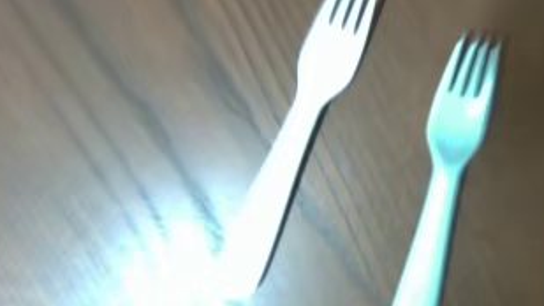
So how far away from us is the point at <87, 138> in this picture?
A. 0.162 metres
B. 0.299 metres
B.
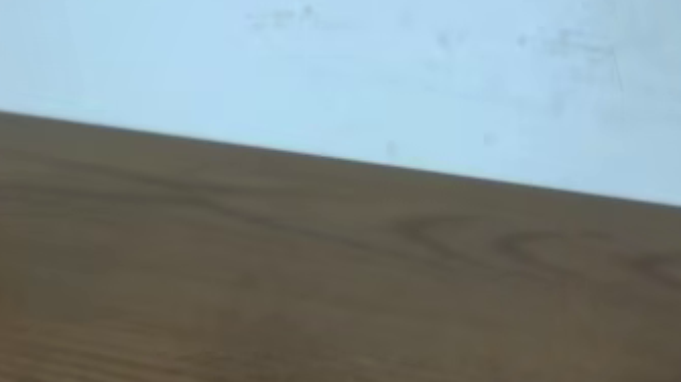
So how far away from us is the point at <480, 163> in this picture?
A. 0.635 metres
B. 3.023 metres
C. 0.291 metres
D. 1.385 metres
A.
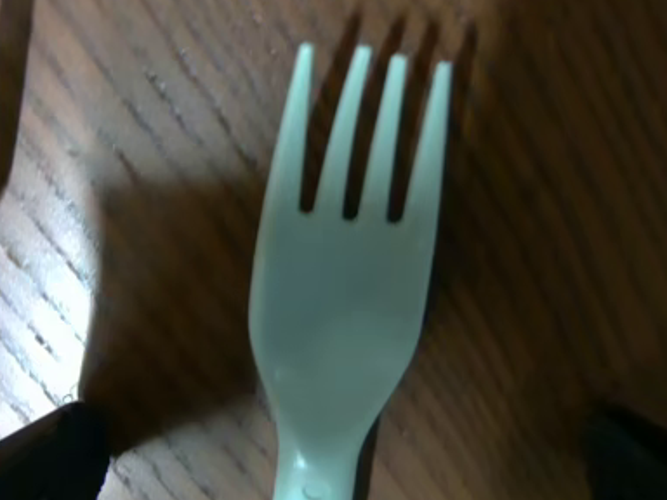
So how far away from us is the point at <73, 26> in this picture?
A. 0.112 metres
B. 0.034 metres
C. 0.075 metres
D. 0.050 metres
C.
